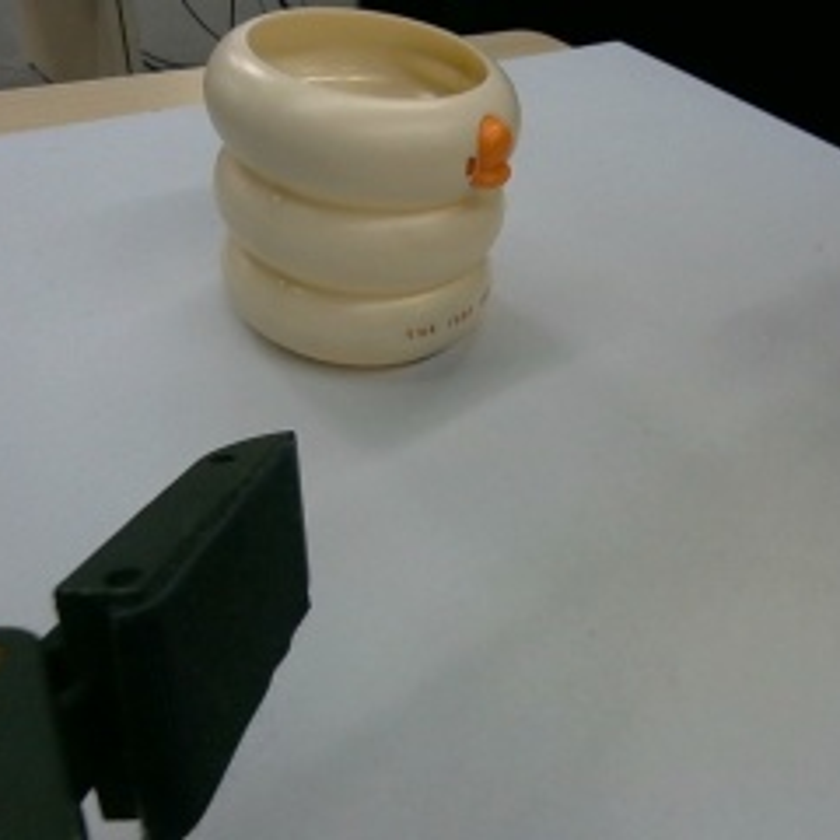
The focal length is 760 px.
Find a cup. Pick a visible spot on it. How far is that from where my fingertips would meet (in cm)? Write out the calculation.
Where the fingertips would meet: pixel (593, 470), depth ≈ 11.4 cm
Cup: pixel (362, 180), depth ≈ 22.6 cm
Ahead = object depth - fingertip depth = 22.6 - 11.4 = 11.2 cm
Right of the fingertips ≈ -5.9 cm
Down from the fingertips ≈ -7.9 cm
Total distance = √(ahead² + right² + down²) = √(11.2² + (-5.9)² + (-7.9)²) = 14.9 cm
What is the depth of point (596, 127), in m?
0.507
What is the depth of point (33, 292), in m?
0.286
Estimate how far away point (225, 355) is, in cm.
28.4
